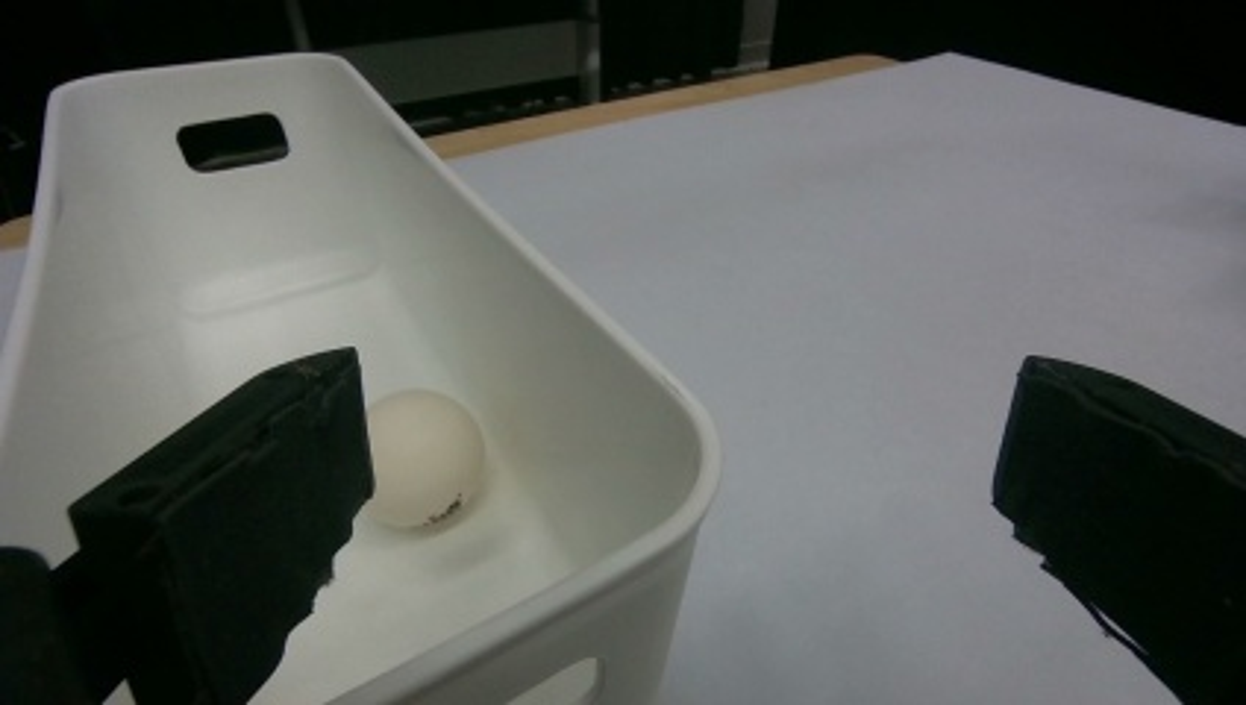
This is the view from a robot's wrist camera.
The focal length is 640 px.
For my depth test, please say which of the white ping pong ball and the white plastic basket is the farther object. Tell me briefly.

Looks like the white plastic basket.

